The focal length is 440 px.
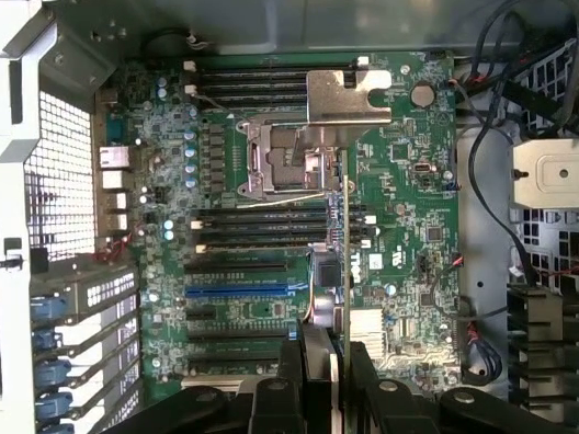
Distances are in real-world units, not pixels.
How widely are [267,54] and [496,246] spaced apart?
0.269 m

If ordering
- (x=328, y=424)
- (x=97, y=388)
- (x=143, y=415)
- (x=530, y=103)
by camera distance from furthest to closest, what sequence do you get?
(x=530, y=103) → (x=97, y=388) → (x=328, y=424) → (x=143, y=415)

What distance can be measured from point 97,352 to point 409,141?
11.78 inches

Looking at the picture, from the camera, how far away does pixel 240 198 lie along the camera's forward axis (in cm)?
38.0

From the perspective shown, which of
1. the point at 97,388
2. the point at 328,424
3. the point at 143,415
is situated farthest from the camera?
the point at 97,388

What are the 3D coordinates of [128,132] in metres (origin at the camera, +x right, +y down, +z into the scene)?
(-0.141, -0.074, 0.380)

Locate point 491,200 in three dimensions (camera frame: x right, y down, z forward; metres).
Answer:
(0.185, -0.016, 0.395)

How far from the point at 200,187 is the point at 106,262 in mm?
98

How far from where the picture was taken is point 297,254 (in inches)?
14.98

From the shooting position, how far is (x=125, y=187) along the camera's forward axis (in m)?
0.361

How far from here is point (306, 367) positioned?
143 mm

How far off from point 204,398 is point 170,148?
305 millimetres

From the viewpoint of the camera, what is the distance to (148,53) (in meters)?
0.365

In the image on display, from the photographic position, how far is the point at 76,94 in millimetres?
315

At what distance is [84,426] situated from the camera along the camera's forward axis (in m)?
0.282

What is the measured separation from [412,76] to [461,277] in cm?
18.6

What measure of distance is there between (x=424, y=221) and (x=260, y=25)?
0.697 ft

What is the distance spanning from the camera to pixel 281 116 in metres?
0.379

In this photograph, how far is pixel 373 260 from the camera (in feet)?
1.251

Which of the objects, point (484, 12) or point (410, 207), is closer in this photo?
point (484, 12)

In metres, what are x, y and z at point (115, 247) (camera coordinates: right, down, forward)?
(-0.146, 0.025, 0.362)
